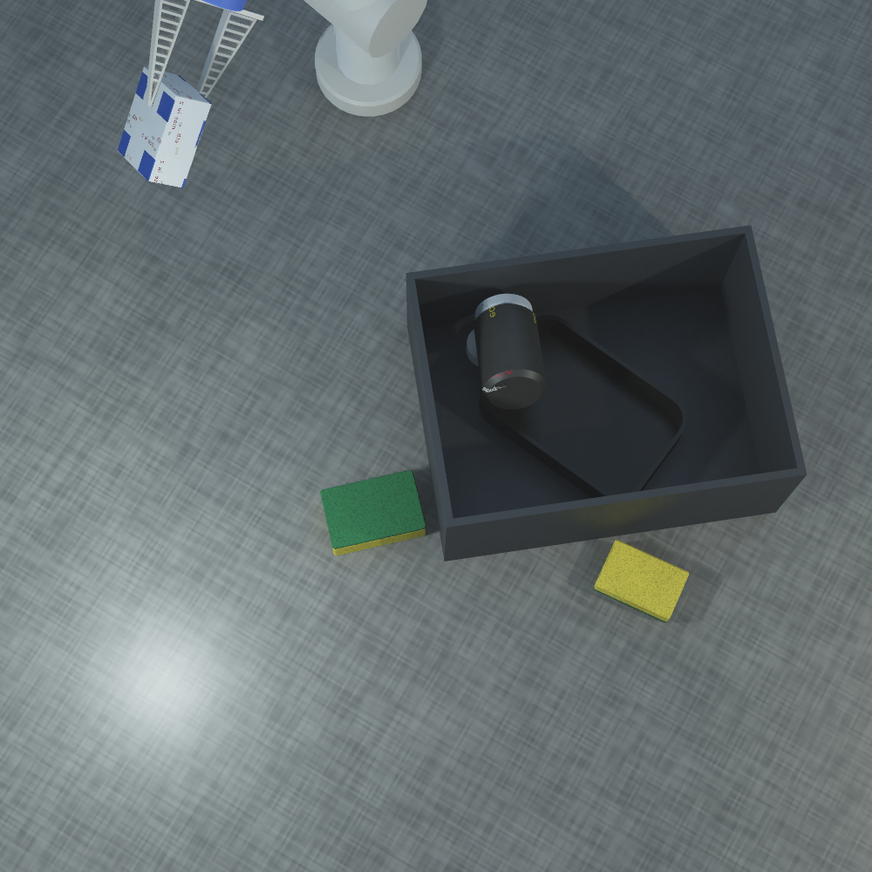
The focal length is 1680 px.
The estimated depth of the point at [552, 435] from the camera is 2.02 m.
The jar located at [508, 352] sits 1.89 m from the camera.
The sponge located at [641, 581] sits 1.95 m from the camera.
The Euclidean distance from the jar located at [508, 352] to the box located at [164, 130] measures 0.45 m.
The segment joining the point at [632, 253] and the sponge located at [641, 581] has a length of 0.38 m.
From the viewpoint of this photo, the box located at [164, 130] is 1.77 m away.
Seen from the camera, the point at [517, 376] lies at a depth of 1.88 m.
